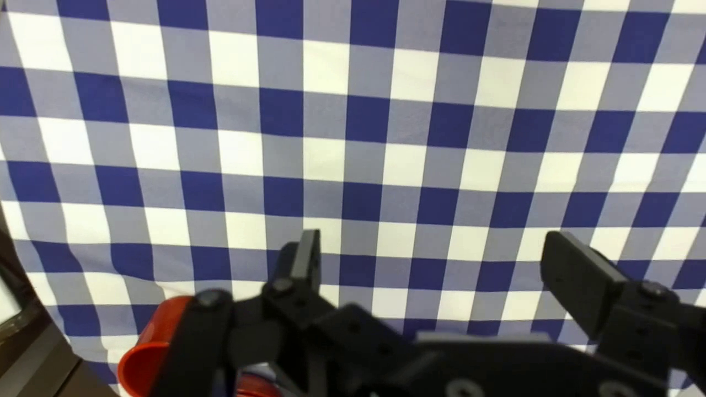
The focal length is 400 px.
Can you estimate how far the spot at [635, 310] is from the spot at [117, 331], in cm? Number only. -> 53.2
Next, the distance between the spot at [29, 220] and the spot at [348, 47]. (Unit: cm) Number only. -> 36.6
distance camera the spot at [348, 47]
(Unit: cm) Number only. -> 35.7
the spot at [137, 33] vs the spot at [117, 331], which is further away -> spot at [117, 331]
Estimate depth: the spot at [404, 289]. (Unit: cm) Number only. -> 47.6
